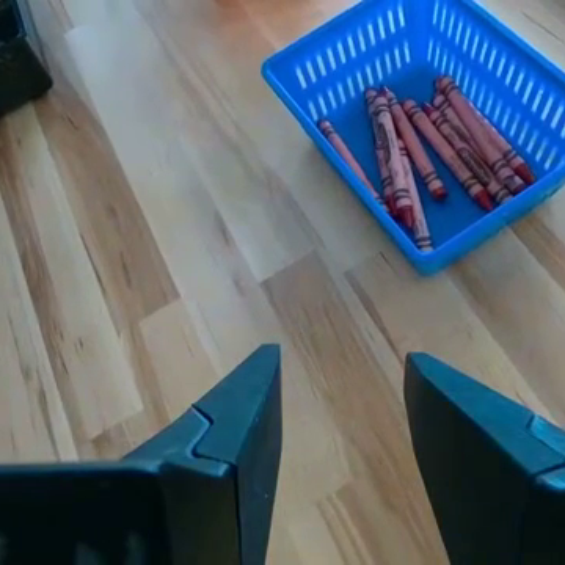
[INFO] end effector to the blue basket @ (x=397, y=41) axial: 245 mm
[INFO] Cam view up-or-down from the tool axis for the blue basket: up
[INFO] left/right shift for the blue basket: right 43 mm
